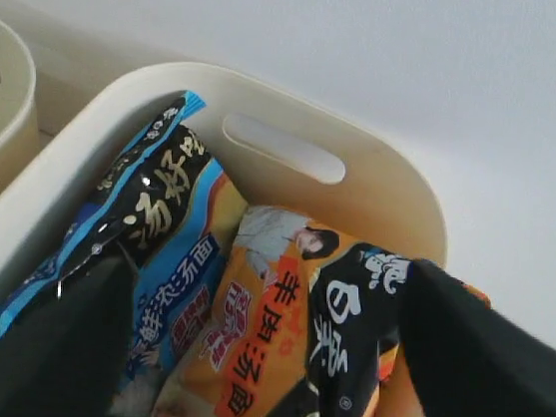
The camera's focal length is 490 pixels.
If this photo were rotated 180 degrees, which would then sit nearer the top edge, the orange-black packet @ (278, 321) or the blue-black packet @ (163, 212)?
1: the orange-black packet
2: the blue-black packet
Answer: 1: the orange-black packet
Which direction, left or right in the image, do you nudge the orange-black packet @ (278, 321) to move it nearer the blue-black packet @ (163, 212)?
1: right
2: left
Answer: 2: left
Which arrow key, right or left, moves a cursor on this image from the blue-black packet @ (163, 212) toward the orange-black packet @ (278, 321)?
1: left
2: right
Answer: 2: right
